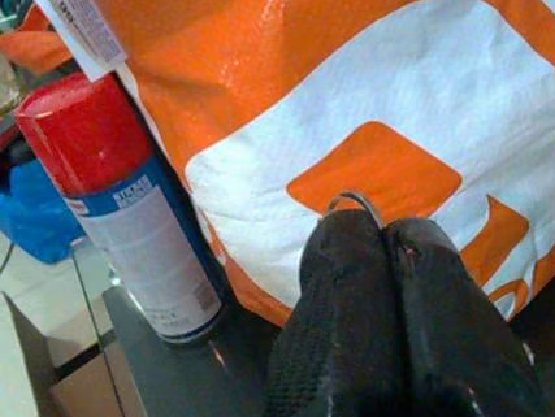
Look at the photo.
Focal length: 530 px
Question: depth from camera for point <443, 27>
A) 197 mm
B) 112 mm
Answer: A

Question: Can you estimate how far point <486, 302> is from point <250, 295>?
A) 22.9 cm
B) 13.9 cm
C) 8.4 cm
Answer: A

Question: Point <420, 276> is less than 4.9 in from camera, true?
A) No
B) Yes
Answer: B

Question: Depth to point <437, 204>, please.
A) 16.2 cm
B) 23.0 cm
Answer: B

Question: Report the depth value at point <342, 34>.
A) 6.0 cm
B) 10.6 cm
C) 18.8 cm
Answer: C

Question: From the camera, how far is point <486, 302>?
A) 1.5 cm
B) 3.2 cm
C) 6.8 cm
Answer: C

